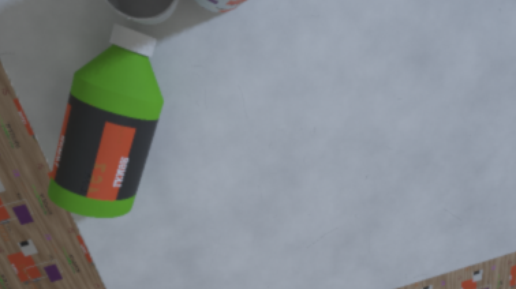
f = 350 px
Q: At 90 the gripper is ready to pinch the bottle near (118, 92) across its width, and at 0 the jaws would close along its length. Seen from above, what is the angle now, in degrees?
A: 71 deg
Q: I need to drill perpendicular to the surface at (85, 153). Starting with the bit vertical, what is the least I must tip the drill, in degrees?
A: 15 deg
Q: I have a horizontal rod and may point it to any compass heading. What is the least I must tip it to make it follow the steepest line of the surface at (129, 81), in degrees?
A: 39 deg
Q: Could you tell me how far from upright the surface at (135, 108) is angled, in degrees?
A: 60 deg
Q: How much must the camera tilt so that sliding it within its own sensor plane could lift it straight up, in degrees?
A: 70 deg
